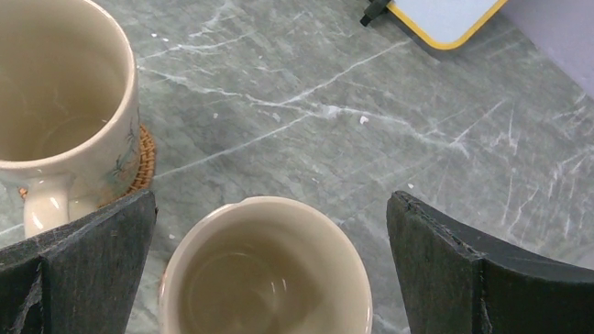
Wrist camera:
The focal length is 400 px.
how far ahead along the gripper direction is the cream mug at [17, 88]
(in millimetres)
93
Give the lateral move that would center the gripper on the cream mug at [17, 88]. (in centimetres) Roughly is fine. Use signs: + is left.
15
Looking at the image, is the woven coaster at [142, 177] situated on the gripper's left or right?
left
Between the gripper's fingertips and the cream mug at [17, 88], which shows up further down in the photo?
the gripper's fingertips
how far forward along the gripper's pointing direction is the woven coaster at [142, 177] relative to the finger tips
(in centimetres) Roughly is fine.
10
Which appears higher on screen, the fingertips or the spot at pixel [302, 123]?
the spot at pixel [302, 123]
